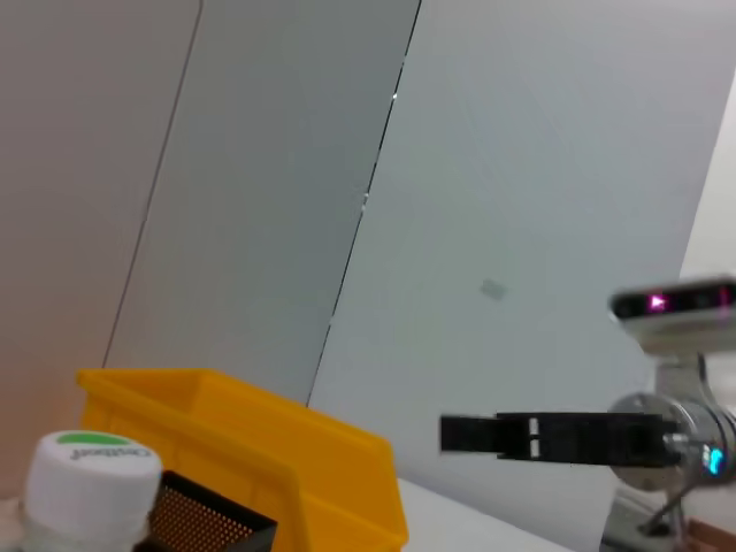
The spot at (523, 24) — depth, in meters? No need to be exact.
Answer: 0.90
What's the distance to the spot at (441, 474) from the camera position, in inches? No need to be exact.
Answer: 35
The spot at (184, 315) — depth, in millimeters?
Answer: 654
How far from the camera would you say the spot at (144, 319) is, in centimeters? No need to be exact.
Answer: 61
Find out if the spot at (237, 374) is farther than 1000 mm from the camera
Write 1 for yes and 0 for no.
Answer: 0
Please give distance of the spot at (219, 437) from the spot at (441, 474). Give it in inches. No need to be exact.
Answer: 20
